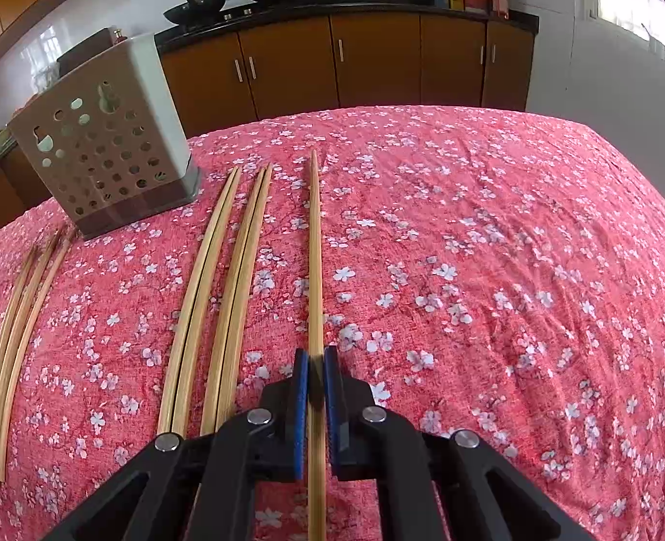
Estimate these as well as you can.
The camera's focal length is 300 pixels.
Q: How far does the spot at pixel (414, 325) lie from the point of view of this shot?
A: 14.0 cm
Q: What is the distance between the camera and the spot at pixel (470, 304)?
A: 14.4 cm
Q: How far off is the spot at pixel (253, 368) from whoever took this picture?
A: 13.1 cm
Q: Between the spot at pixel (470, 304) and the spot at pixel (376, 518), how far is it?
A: 11.1 cm
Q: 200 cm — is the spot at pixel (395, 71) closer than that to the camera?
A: Yes
